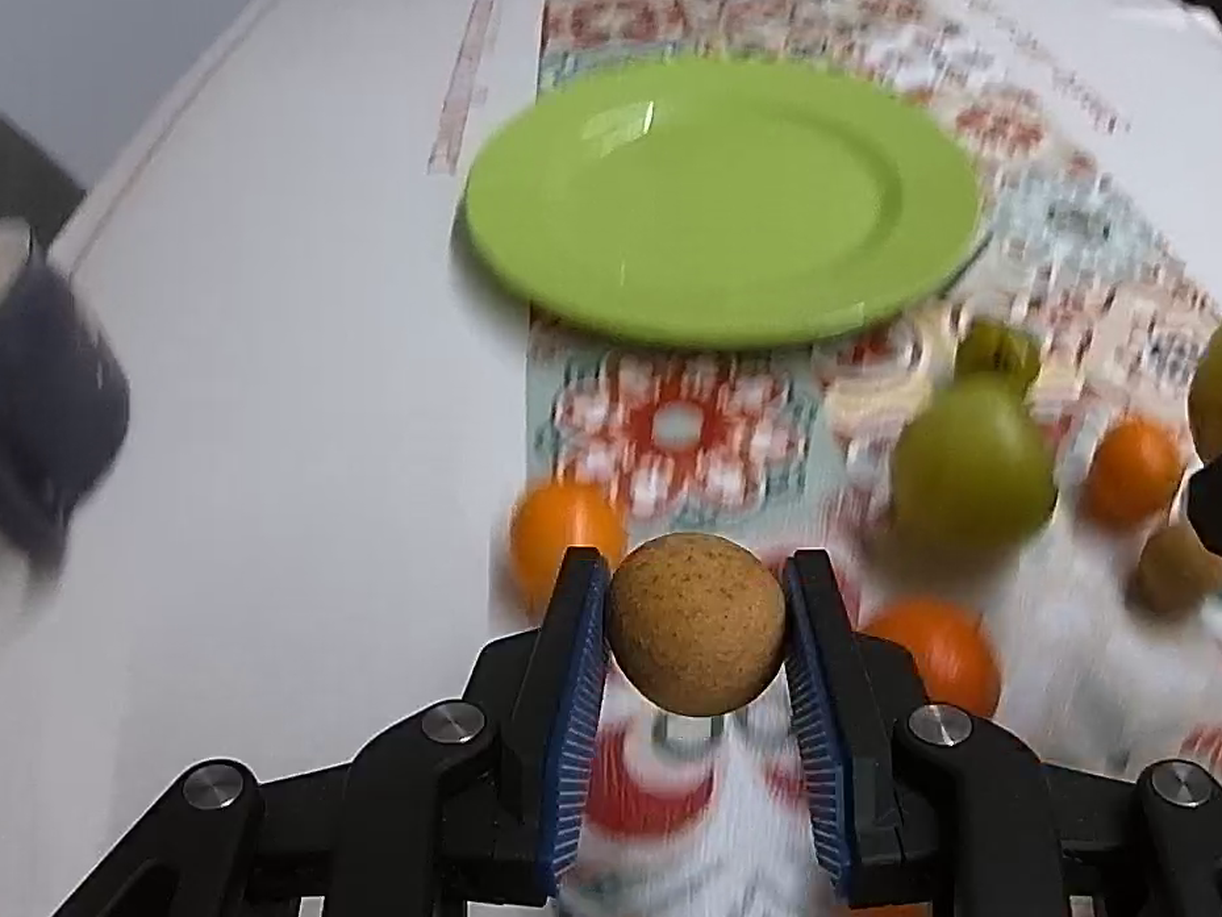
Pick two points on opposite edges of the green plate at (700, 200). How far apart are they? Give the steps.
Actual size ≈ 21.3 cm
Opposite edges: (464, 202), (977, 202)
Size in pixels = 977 - 464 = 513 px
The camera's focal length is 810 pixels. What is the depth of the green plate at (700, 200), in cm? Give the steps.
Distance = focal length · actual size / size in pixels = 810 · 21.3 / 513 = 33.6 cm
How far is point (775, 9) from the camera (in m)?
0.53
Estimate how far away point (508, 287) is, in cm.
31.5
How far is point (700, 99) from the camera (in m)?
0.40
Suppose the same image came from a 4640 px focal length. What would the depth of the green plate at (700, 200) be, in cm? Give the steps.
Distance = focal length · actual size / size in pixels = 4640 · 21.3 / 513 = 192.7 cm
